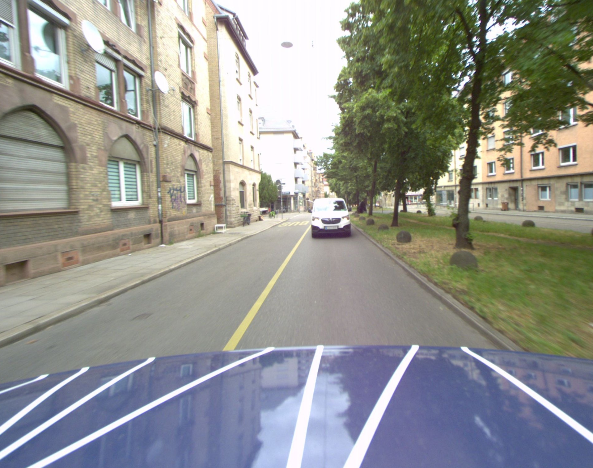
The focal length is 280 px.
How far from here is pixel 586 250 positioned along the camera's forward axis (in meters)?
7.05

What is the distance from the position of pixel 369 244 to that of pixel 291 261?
12.9 ft

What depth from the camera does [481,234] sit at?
11169 mm

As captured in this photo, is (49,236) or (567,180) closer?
(49,236)

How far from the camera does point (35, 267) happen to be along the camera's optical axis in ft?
23.4

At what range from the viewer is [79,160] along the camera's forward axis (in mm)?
8223

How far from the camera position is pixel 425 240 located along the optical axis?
10.1 meters

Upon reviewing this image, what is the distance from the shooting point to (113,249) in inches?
375

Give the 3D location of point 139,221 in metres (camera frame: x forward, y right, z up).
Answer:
(10.85, -5.67, 0.53)

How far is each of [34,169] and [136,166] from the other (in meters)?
3.79

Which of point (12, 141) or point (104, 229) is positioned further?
point (104, 229)

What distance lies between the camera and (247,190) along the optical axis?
2385 centimetres

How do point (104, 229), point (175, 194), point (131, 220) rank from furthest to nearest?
point (175, 194) → point (131, 220) → point (104, 229)

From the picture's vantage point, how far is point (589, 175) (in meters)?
17.6

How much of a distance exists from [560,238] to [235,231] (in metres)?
16.6

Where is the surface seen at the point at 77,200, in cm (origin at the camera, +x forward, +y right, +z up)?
(823, -596, 96)

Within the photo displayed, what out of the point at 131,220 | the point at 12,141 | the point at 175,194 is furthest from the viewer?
the point at 175,194

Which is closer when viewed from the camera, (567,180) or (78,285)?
(78,285)

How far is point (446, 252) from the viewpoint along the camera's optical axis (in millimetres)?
7785

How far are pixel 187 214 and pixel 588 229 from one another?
1938 centimetres

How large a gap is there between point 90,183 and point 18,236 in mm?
2356

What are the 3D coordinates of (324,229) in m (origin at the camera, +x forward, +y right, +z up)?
(11.95, 1.23, 0.23)

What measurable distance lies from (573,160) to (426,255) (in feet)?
69.7
